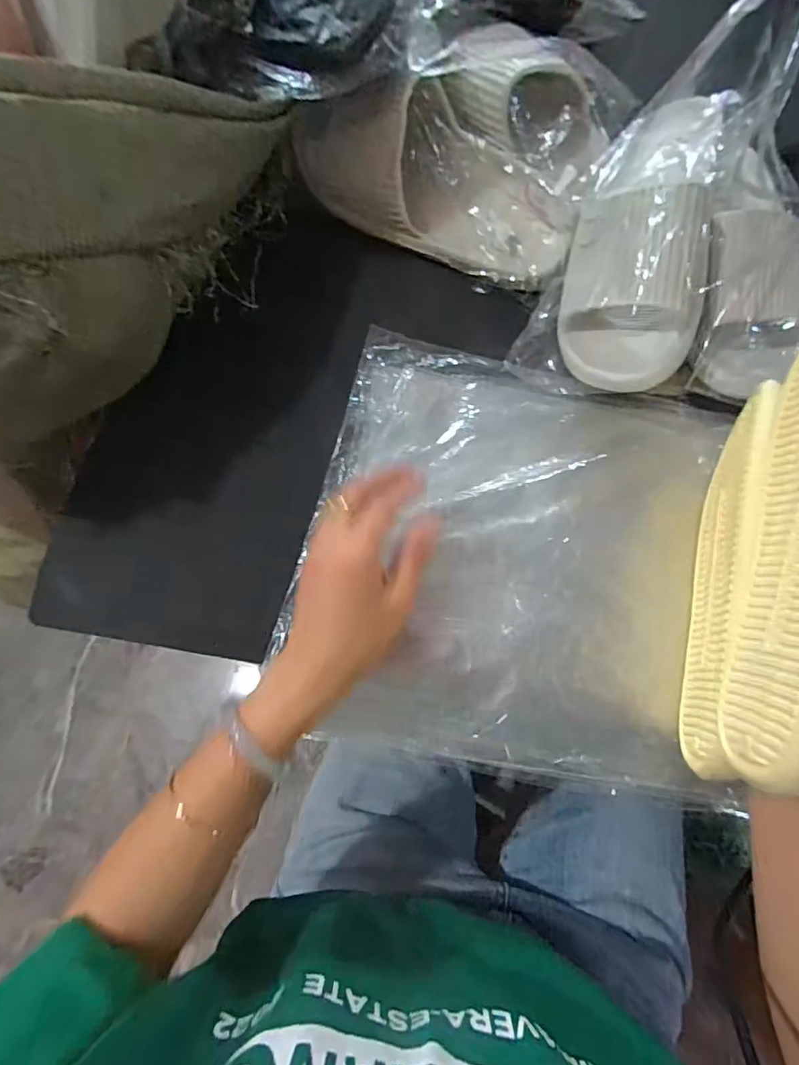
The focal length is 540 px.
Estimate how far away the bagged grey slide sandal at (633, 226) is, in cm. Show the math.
Edge pixels: (667, 102), (626, 392)
True span ≈ 23.5 cm
Span in the image = √((667 − 626)² + (392 − 102)²) = 293 px
Depth = focal length × true span ÷ span in the image = 540 × 23.5 ÷ 293 = 43.3 cm
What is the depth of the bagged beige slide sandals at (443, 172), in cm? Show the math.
Edge pixels: (301, 109), (571, 239)
True span ≈ 26.5 cm
Span in the image = √((571 − 301)² + (239 − 109)²) = 300 px
Depth = focal length × true span ÷ span in the image = 540 × 26.5 ÷ 300 = 47.7 cm
